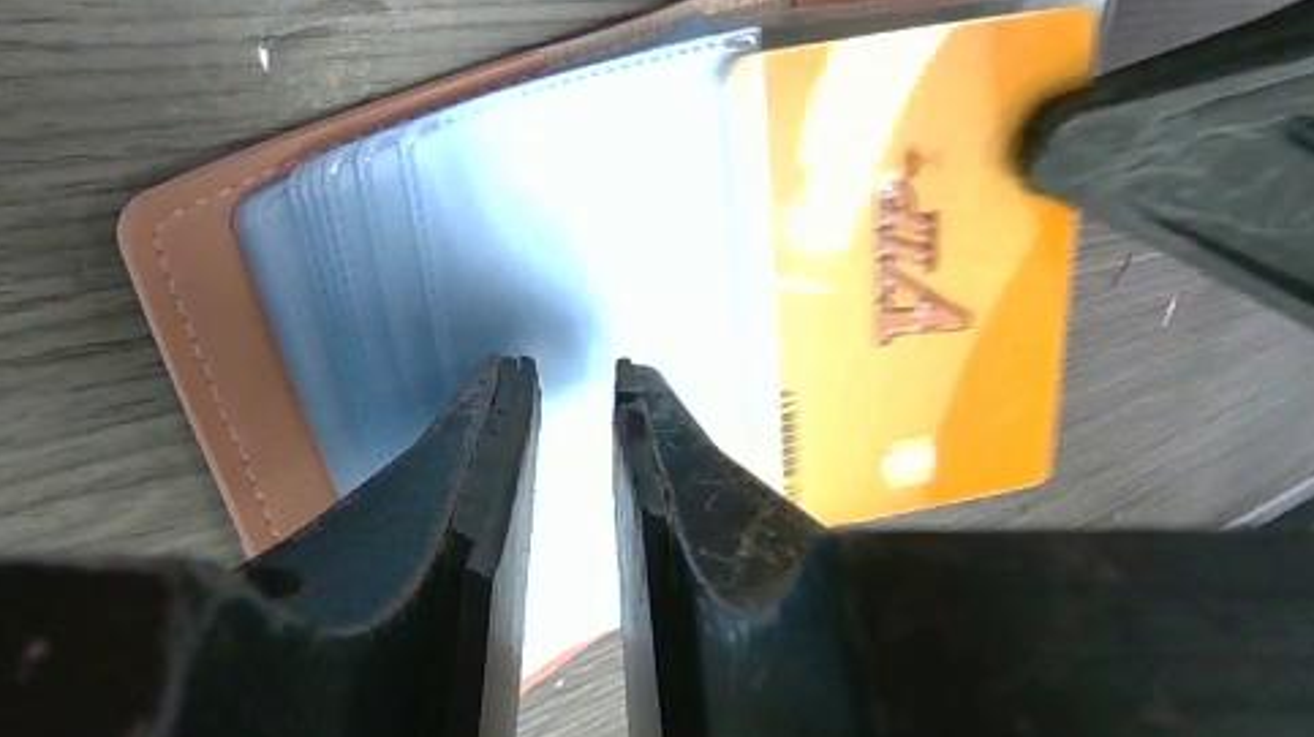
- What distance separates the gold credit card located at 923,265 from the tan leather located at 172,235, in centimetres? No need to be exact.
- 11cm
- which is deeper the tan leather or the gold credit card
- the gold credit card
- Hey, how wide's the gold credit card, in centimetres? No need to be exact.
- 5cm
